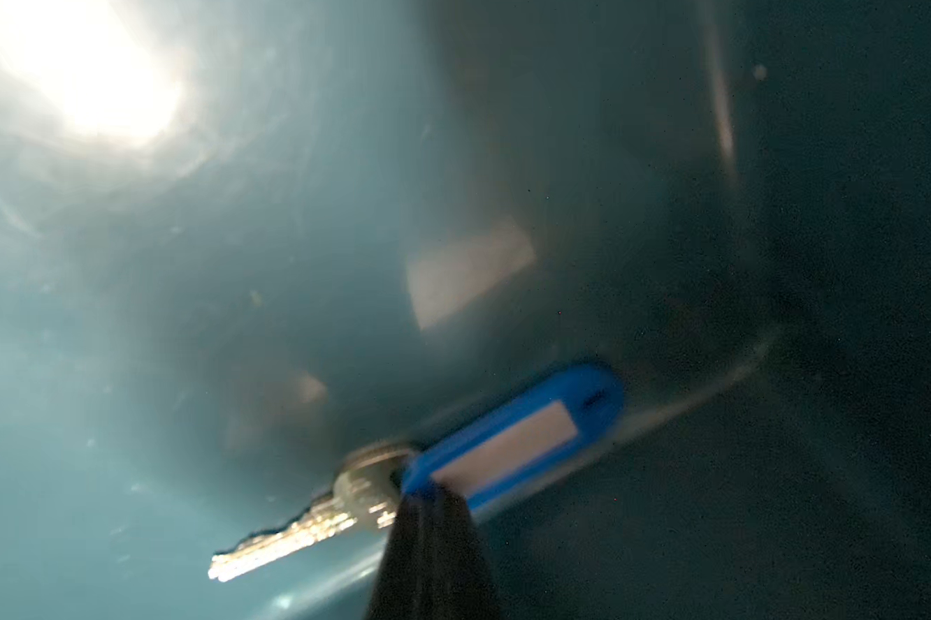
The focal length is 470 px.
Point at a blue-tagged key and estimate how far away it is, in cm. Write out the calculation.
Location: (535, 432)
Opposite edges: (445, 485), (619, 382)
Size in the image = √((619 − 445)² + (485 − 382)²) = 202 px
Physical size ≈ 4.0 cm
Depth = focal length × physical size / size in the image = 470 × 4.0 / 202 = 9.3 cm
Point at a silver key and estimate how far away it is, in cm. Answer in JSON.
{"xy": [362, 499], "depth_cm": 9.7}
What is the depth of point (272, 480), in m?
0.092
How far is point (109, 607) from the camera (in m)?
0.100
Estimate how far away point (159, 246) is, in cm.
6.3
